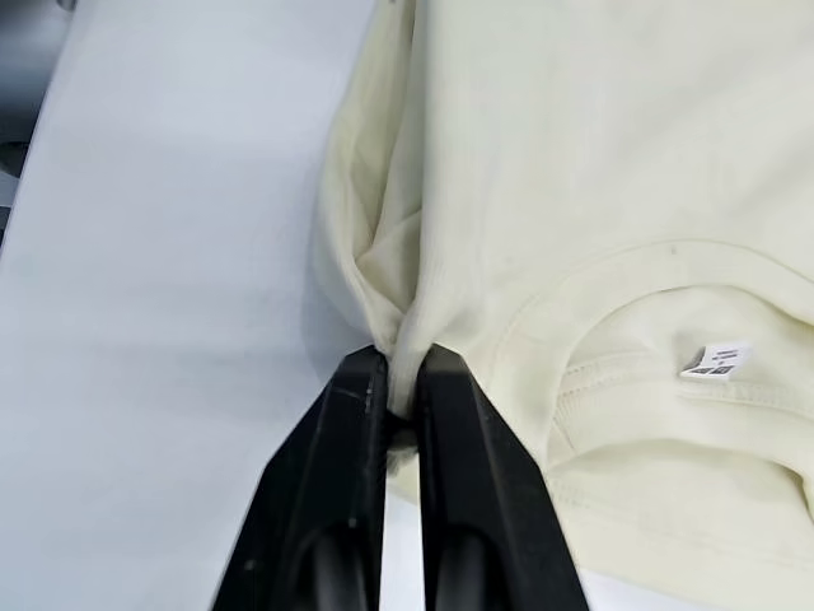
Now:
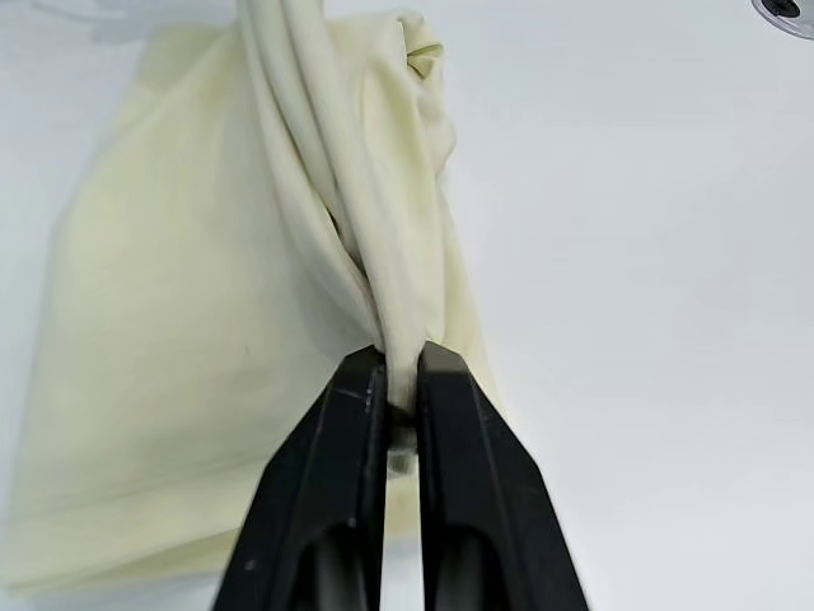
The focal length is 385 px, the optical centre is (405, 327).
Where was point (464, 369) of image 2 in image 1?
on the gripper
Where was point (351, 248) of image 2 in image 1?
moved
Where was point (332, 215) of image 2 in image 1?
moved
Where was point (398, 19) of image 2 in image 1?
out of view
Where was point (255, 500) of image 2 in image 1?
on the gripper
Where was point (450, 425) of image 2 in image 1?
on the gripper
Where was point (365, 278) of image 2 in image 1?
moved
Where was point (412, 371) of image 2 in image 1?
moved
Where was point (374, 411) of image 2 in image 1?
on the gripper
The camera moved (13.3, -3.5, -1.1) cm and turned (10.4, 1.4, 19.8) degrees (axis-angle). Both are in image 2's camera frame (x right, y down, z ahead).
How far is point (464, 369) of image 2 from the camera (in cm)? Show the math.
Match in image 1: it moves with the camera, so can't triangulate
Depth ≈ 7.5 cm
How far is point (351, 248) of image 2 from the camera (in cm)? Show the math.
Match in image 1: it moved, so can't triangulate
Depth ≈ 9.3 cm
